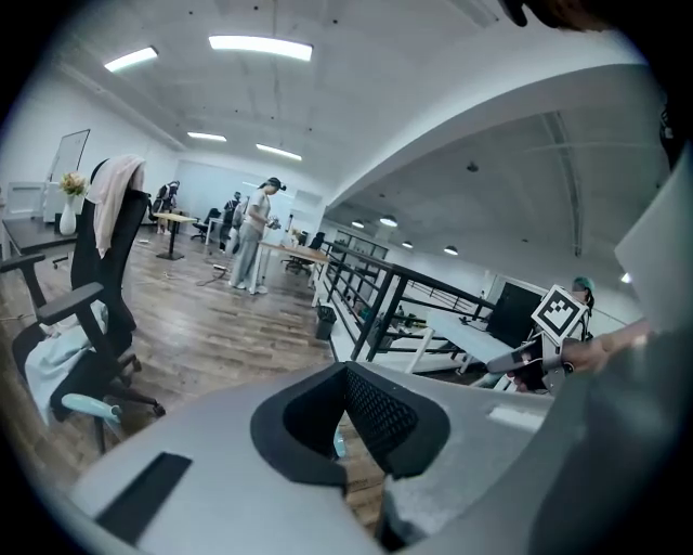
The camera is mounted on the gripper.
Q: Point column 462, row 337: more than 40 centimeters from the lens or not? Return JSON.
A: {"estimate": true}
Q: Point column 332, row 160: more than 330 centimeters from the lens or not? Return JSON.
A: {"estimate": true}
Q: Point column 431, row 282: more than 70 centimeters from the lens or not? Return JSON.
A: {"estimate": true}
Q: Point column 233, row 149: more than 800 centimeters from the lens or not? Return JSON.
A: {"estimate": false}
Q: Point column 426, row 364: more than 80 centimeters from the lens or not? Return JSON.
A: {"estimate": true}
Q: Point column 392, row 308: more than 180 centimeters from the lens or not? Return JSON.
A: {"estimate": false}
